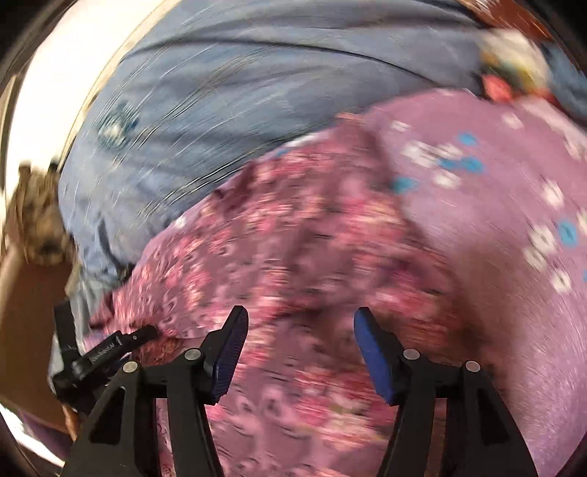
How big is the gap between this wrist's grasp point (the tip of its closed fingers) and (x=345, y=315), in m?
0.043

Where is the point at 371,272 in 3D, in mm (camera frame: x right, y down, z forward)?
(55, 16, 160)

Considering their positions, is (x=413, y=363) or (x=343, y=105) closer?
(x=413, y=363)

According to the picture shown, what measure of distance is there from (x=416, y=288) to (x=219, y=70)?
1.250 ft

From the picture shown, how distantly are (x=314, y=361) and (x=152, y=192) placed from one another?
0.444 metres

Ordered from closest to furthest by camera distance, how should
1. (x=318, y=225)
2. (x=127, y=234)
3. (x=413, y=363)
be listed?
(x=413, y=363), (x=318, y=225), (x=127, y=234)

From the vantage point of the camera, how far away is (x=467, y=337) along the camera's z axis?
0.101 metres

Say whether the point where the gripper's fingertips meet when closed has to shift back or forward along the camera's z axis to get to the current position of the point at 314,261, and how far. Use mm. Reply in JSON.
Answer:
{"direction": "forward", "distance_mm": 66}

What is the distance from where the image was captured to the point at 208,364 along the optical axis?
2.78 inches

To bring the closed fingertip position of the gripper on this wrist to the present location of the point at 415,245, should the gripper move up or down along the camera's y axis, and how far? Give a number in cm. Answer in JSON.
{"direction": "up", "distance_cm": 4.0}

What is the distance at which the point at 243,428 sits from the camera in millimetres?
144

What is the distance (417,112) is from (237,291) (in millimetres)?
304

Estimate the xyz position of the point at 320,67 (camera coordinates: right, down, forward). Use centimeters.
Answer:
(3.3, -25.5, 23.8)

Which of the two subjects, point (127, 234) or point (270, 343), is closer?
point (270, 343)

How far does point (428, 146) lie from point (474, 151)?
2.00 inches

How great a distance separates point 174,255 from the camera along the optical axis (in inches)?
14.60

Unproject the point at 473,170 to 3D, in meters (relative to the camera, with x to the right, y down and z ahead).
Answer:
(0.153, -0.069, 0.142)

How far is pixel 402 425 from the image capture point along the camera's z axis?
42 mm

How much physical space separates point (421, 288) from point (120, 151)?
559 mm

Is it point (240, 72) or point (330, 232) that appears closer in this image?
point (330, 232)

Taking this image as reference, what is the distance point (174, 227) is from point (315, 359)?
1.321 ft

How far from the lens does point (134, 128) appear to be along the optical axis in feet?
1.026

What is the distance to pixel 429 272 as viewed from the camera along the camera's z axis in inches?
5.27

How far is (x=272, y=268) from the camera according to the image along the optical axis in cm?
21.4

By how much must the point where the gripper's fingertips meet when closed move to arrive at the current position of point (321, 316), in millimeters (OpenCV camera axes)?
(18, 13, 33)

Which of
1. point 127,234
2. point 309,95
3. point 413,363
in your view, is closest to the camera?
point 413,363

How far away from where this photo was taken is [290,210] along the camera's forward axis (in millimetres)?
249
